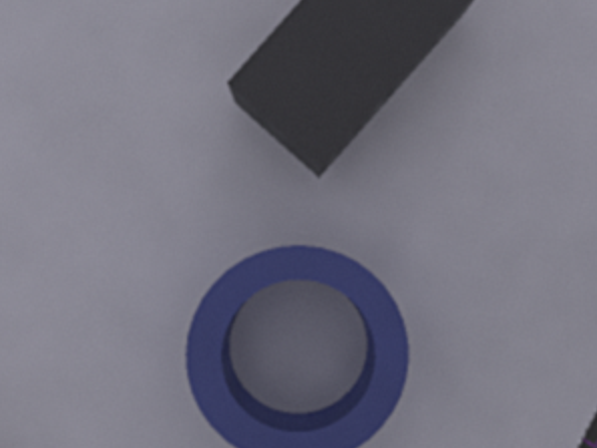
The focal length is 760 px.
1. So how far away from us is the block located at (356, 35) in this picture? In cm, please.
Roughly 38.0 cm.
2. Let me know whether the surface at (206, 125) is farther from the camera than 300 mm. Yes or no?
Yes.
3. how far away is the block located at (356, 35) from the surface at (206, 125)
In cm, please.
Somewhere around 9.9 cm.
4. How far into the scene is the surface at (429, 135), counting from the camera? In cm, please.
It's 42.8 cm away.
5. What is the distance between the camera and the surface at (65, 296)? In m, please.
Depth: 0.423 m.
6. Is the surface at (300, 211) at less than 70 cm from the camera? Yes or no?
Yes.
